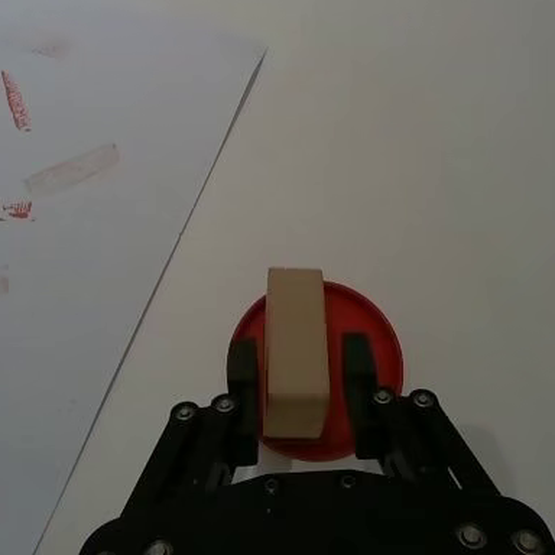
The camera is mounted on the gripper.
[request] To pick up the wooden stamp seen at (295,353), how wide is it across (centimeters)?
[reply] 1.6 cm
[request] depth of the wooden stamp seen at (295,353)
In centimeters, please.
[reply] 15.1 cm
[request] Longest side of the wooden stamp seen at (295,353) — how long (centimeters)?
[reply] 4.7 cm
